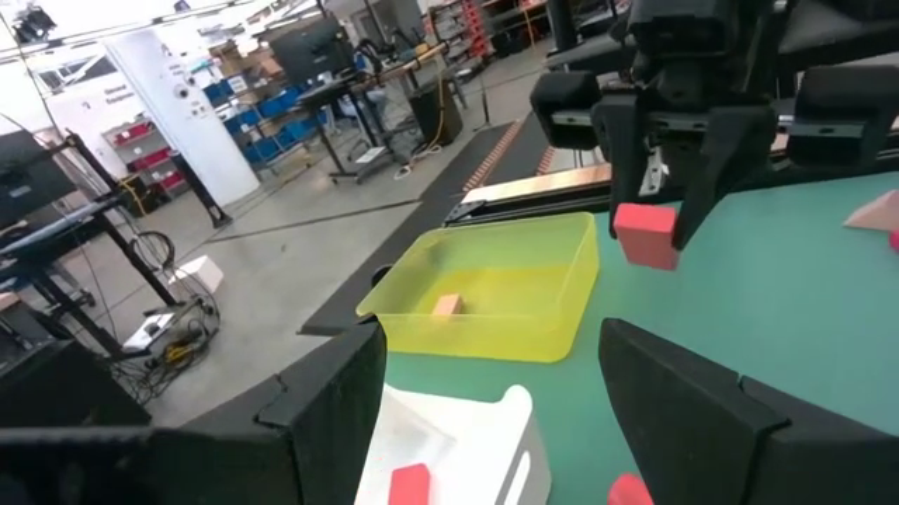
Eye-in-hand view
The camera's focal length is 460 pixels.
Input: How far left or right of the fingertips is the red block near (x=644, y=222)? In cm, please.
Output: Right by 9.1 centimeters.
Input: if the hand moves 9 centimeters straight ahead, does it still fall short of the red block near (x=644, y=222)
(yes/no)
Output: Yes.
